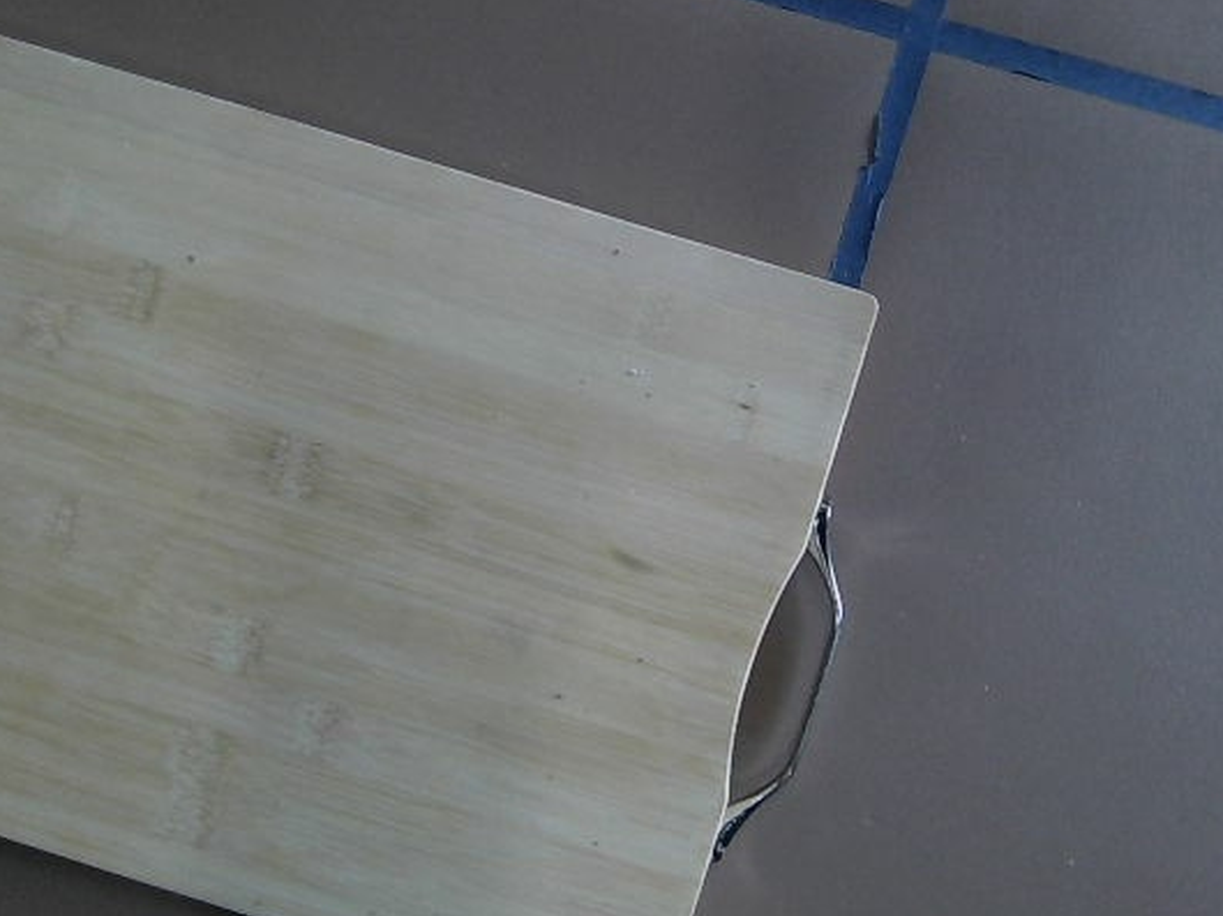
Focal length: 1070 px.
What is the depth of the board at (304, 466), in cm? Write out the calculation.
Actual span ≈ 24.2 cm
Endpoints: (177, 891), (398, 155)
Span in the image = √((398 − 177)² + (891 − 155)²) = 768 px
Depth = focal length × actual span ÷ span in the image = 1070 × 24.2 ÷ 768 = 33.7 cm
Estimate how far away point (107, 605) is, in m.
0.335
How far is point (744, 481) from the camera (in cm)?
33.0
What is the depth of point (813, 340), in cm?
32.9
